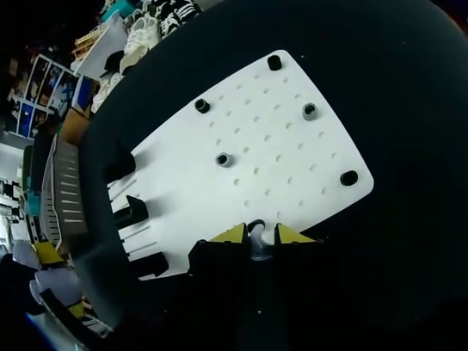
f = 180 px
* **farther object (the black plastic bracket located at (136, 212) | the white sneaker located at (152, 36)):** white sneaker
